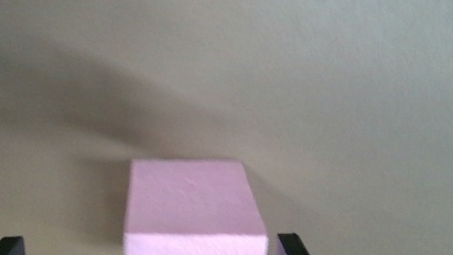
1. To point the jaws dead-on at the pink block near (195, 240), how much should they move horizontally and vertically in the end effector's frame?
right 1.7cm; down 0.6cm
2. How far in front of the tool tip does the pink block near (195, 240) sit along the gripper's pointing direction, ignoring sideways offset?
1.2cm
